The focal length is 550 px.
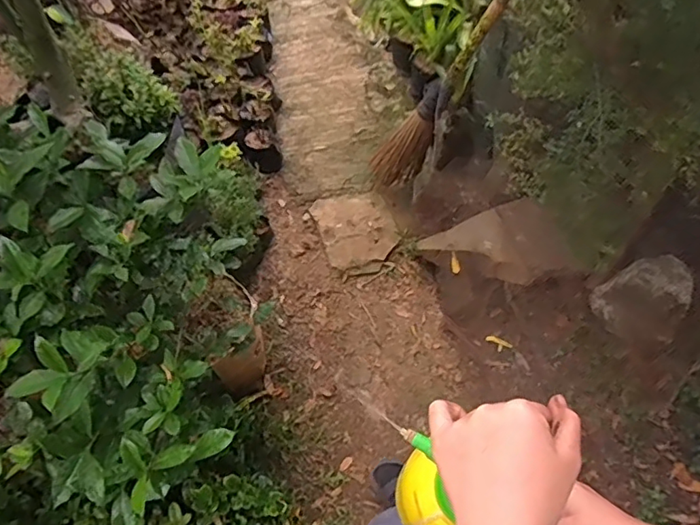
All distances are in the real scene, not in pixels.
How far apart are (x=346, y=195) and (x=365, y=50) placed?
26.40 inches

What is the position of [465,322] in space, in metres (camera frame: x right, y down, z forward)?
(0.325, 0.168, 1.509)

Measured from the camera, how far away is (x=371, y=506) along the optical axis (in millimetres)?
1342

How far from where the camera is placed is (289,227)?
1.797 meters

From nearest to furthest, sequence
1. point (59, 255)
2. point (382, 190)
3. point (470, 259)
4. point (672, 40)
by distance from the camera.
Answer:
point (59, 255) → point (672, 40) → point (470, 259) → point (382, 190)

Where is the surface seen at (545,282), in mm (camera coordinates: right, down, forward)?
(521, 54, 1440)

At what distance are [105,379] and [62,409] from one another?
5.06 inches

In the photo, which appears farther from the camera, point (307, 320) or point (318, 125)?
point (318, 125)

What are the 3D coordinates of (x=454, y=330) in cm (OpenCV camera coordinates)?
(29.4, 19.2, 151.5)

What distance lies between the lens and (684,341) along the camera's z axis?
138.5 cm

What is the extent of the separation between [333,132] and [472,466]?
180.9 centimetres

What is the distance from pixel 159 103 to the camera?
1295 mm

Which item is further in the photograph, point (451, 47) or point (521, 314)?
point (451, 47)

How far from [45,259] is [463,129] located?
4.017 feet

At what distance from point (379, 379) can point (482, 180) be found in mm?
697

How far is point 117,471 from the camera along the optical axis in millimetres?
847

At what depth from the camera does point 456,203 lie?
1.757 m

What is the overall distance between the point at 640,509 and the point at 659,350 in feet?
1.306

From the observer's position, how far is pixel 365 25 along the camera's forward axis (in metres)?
2.157

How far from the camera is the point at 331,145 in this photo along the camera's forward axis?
6.470 ft

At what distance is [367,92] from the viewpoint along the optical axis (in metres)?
2.065

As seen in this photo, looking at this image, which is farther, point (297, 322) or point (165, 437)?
point (297, 322)

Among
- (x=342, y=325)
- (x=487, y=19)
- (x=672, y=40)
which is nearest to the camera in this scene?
(x=672, y=40)
